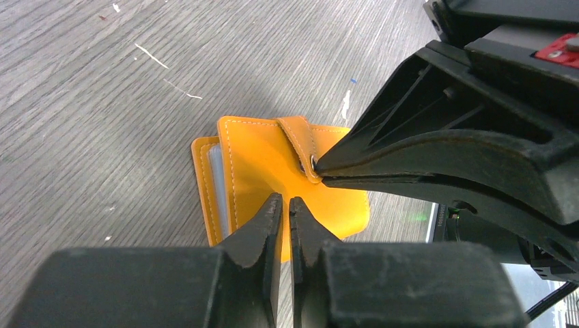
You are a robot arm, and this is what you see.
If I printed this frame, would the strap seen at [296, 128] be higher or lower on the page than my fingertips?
higher
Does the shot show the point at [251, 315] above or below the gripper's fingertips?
below
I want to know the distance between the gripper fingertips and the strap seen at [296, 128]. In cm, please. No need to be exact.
4 centimeters
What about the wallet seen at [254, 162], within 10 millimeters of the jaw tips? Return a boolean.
false
